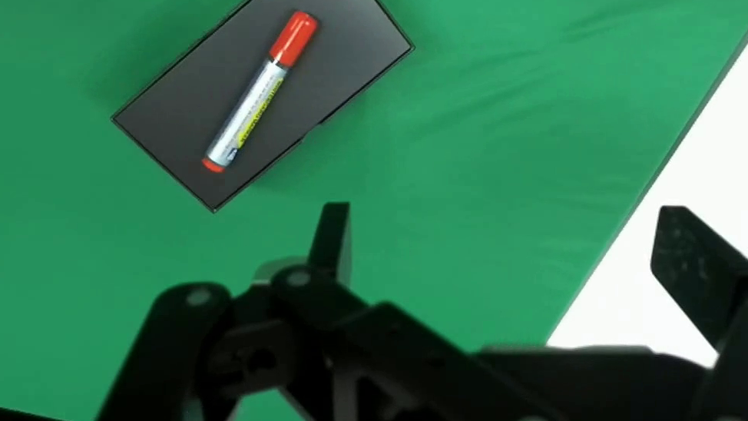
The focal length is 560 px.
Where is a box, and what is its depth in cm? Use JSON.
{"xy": [173, 117], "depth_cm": 40.4}
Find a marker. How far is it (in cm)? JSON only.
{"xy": [299, 29], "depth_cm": 38.2}
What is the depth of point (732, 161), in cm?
58.9
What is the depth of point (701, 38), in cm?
53.2
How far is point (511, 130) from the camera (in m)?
0.534
